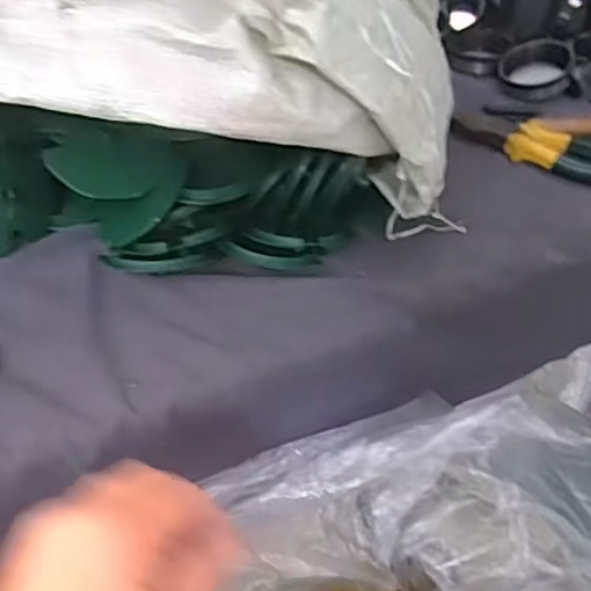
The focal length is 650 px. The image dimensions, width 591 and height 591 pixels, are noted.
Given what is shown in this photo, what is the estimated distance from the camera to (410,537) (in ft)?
1.383

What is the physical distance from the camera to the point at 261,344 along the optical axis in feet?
1.304

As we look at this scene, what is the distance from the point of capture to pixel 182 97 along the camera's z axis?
1.150ft

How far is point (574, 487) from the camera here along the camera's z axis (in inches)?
17.29

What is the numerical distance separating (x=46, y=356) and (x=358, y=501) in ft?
0.705

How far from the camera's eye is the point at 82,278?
1.399 feet

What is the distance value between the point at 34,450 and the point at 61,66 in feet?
0.638

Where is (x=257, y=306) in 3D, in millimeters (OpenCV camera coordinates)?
(-23, 8, 409)

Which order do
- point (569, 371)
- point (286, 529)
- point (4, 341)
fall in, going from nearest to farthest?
point (4, 341)
point (286, 529)
point (569, 371)

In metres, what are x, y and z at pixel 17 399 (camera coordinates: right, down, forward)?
(-0.149, 0.056, 0.349)

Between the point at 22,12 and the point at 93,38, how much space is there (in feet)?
0.131

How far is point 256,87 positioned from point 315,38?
4.0cm

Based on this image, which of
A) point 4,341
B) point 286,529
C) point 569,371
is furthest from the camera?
point 569,371

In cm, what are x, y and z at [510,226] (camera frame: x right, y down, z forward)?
(16.3, -5.1, 49.1)

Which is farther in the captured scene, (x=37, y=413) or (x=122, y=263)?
(x=122, y=263)

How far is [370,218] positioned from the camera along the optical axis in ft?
1.573

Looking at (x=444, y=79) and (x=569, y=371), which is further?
(x=569, y=371)

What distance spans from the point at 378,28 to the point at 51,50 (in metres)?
0.177

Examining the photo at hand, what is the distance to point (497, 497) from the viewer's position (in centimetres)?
43.1

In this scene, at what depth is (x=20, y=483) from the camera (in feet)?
1.066

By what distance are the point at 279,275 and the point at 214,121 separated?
0.352 ft

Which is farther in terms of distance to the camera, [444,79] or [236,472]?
[444,79]

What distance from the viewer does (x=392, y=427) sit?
0.426m
